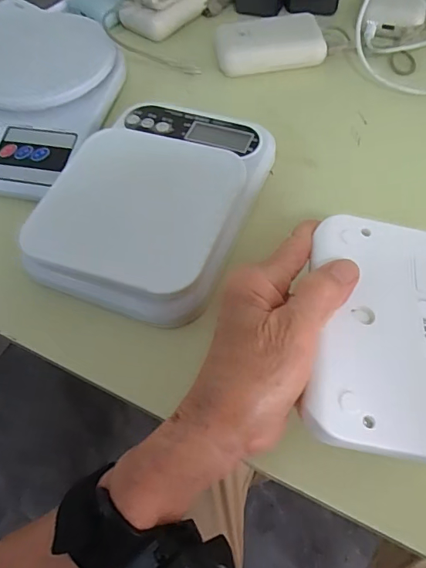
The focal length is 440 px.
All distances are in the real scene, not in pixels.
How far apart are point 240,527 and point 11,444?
762mm

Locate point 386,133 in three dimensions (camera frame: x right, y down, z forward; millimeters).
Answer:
(151, -132, 383)

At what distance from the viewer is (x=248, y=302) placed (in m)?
0.222

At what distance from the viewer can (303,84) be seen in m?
0.424

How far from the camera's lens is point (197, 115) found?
38.2 centimetres

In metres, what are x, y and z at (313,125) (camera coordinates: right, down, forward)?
(0.090, -0.141, 0.390)

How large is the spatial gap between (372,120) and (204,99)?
15.6 centimetres

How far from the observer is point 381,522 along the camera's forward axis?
24.2cm

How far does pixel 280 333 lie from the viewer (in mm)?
209

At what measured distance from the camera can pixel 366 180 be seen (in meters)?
0.360

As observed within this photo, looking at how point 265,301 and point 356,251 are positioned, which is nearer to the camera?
point 265,301

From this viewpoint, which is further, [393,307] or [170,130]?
[170,130]

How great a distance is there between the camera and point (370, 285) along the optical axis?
0.807 ft

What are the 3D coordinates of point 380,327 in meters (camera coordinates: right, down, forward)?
(0.090, 0.023, 0.236)

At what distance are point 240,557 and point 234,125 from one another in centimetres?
44.9

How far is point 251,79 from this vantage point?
1.422ft

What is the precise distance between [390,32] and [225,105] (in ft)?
0.626

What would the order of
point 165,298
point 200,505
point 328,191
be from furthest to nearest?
1. point 200,505
2. point 328,191
3. point 165,298

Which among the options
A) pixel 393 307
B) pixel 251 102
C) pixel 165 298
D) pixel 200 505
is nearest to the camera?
pixel 393 307

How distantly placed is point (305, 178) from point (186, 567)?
0.283 m

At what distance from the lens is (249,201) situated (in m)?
0.332

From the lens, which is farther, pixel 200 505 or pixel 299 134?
pixel 200 505
